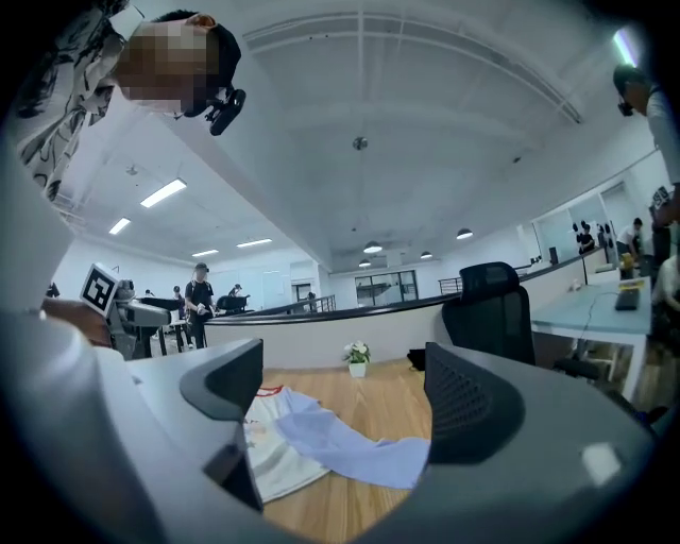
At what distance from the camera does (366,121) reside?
197.9cm

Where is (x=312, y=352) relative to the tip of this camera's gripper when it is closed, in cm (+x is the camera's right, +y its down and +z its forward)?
(-12.7, 37.3, 62.0)

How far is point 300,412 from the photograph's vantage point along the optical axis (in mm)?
366

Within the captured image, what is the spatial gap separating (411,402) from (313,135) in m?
3.132

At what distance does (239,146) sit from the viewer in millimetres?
1024

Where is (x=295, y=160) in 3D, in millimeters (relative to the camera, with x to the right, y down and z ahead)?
(-818, -1927, 2608)

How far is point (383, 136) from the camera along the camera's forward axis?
7.401 feet

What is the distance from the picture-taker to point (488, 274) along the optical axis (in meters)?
0.614

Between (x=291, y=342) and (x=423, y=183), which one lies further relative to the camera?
(x=423, y=183)

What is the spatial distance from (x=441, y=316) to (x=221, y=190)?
4.407m

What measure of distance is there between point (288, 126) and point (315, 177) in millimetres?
1264

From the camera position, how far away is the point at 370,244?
172.54 inches

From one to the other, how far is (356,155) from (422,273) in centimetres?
523.0

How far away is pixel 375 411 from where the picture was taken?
364 mm

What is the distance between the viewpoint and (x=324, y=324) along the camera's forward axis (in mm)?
746

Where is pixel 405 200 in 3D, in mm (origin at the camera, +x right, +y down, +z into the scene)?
(1833, -1840, 4178)

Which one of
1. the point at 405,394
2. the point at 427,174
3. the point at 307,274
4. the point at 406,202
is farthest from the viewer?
the point at 307,274

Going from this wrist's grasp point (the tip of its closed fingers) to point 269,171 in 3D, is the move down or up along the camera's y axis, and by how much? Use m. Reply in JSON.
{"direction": "up", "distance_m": 1.137}

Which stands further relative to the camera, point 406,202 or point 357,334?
point 406,202

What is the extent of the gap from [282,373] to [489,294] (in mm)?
1057

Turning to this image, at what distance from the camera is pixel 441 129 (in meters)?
1.992

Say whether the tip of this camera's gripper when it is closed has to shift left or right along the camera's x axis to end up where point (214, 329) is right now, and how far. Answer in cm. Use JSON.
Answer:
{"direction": "left", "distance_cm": 73.2}

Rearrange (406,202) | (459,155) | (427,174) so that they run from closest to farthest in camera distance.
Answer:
1. (459,155)
2. (427,174)
3. (406,202)

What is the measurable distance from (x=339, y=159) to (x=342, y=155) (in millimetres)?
111

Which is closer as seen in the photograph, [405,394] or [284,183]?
[405,394]

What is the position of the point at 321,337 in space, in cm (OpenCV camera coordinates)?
(-9.2, 34.8, 73.7)

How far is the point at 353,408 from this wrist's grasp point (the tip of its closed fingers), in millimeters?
479
